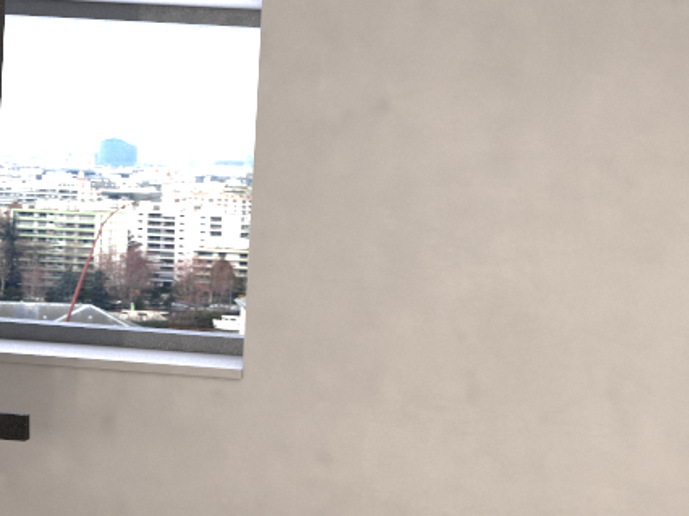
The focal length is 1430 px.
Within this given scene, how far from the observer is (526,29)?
534cm

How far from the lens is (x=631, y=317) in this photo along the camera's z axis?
5.34 m

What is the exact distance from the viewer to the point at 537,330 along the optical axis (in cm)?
540

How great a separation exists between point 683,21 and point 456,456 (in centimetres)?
185

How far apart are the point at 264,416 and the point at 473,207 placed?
3.74ft

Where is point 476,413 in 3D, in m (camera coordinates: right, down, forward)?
(0.50, 0.59, 5.45)

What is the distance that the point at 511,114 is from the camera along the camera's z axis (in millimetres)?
5370

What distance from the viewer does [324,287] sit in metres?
5.52

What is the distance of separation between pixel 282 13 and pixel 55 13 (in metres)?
1.09

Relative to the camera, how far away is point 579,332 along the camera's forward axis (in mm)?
5373

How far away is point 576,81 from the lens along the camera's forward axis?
5323 millimetres

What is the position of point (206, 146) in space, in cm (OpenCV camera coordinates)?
(-57, -46, 600)

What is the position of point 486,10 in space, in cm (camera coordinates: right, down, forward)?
(53, -93, 536)

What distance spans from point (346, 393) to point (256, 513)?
0.59 m

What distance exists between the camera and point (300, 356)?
5.55m

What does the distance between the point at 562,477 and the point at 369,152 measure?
144cm

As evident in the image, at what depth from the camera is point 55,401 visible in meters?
5.71

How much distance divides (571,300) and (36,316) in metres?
2.29
